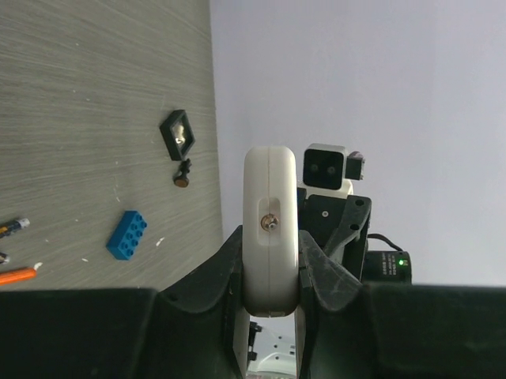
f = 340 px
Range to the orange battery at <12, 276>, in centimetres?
Its depth is about 31.7 centimetres.
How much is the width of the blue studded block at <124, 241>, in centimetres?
3.6 centimetres or so.
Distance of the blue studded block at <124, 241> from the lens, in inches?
18.2 inches or so.
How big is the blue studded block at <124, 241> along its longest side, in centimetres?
Around 6.5 centimetres long.
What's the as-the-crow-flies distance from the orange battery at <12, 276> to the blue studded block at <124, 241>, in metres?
Approximately 0.151 metres.
